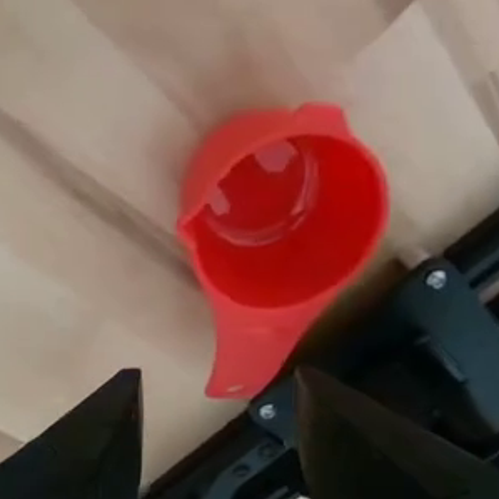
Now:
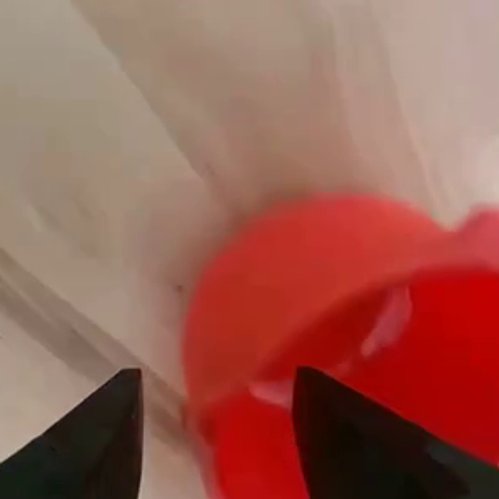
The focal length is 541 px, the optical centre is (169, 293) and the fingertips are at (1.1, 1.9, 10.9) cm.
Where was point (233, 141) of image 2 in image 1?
[188, 83]
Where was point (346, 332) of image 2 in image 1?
[279, 194]
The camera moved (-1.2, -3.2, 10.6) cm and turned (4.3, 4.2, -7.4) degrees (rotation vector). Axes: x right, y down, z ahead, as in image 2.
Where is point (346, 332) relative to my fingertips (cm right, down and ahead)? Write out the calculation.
Same point in image 1: (279, 194)
Lens distortion: small
With the camera's turn undone = (279, 194) rotated by (-4.3, -4.2, 7.4) degrees = (246, 248)
Disparity in x = 246 - 346 = -100 px
Pixels from centre = 246 - 169 = 77 px
Depth = (focal length × move right - pixels from centre × move ahead) / disparity = (541 × (-1.2) - 77 × 10.6) / (-100) = (-649.2 - 816.2) / (-100) = -1465.4 / (-100) = 14.7 cm
Right of the camera = (x - centre x) × depth / focal length = (346 - 169) × 14.7 / 541 = 4.8 cm
Down from the camera = (y - centre y) × depth / focal length = (332 - 293) × 14.7 / 541 = 1.1 cm
From the fingertips = (right, down, depth) - fingertips = (4.8, 1.1, 14.7) - (1.1, 1.9, 10.9) = (3.7, -0.8, 3.8) cm
Between the fingers? no
